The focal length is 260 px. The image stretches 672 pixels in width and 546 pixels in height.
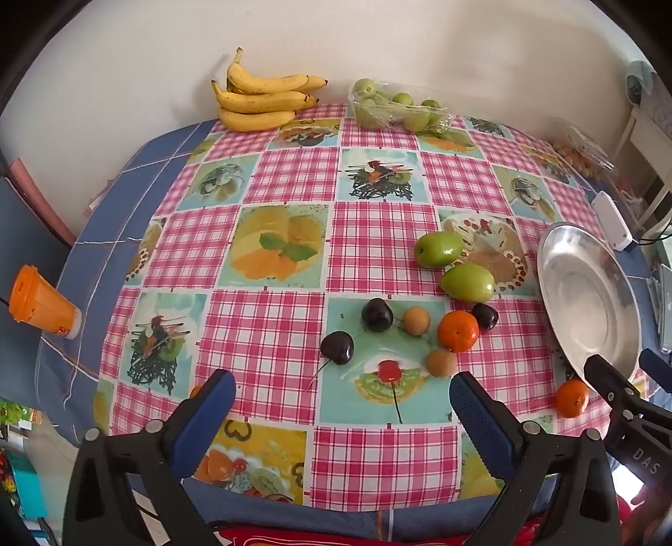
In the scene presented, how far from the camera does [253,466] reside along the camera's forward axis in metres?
0.177

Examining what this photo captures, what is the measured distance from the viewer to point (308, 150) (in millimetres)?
354

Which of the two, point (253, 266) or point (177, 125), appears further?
point (177, 125)

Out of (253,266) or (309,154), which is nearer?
(253,266)

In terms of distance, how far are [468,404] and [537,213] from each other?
1.178ft

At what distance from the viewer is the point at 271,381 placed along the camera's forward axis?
0.701 ft

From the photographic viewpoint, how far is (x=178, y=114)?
1.423 ft

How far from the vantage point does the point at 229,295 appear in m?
0.253

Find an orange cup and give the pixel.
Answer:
(40, 305)

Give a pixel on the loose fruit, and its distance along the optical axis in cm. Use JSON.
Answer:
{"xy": [458, 331], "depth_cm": 19.8}

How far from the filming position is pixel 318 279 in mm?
256

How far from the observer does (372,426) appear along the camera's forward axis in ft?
0.635

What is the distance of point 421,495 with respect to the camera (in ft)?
0.523

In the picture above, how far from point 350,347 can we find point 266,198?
0.225 m

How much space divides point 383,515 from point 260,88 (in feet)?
2.038

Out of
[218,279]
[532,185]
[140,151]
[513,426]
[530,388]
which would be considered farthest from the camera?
[140,151]

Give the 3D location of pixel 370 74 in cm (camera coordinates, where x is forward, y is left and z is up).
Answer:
(37.7, -6.0, 44.9)

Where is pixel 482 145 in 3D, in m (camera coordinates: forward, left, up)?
(0.360, -0.259, 0.274)

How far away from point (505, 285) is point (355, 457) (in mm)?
231
